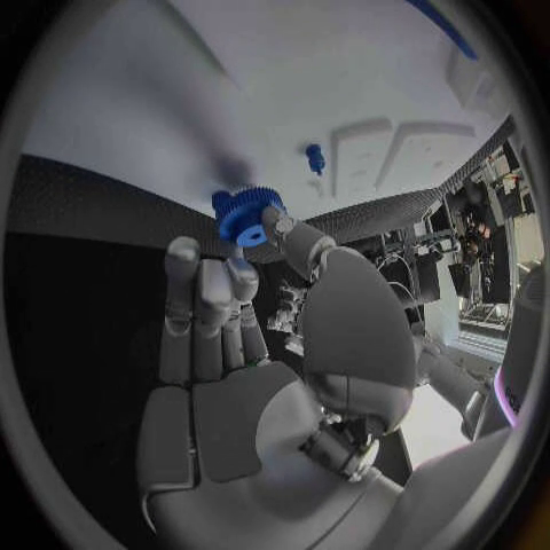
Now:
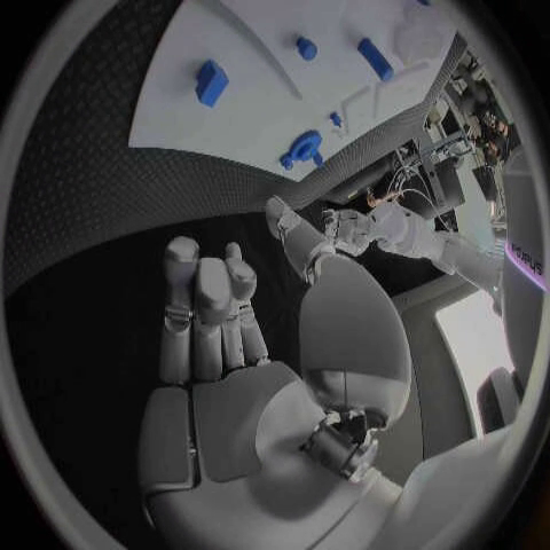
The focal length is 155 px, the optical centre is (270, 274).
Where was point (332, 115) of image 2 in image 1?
[312, 149]
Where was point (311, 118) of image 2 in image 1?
[264, 139]
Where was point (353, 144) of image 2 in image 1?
[337, 214]
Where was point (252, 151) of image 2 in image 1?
[151, 174]
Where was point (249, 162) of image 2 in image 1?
[152, 190]
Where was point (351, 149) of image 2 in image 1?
[333, 219]
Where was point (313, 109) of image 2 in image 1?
[268, 117]
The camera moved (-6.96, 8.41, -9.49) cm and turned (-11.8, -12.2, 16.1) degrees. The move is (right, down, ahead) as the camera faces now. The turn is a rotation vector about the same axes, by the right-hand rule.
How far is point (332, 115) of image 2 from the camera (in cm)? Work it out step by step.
In image 1: (312, 149)
Lens distortion: too large to triangulate
Estimated depth ≈ 17.8 cm
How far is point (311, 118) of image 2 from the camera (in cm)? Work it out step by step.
In image 1: (264, 139)
Lens distortion: too large to triangulate
Estimated depth ≈ 17.7 cm
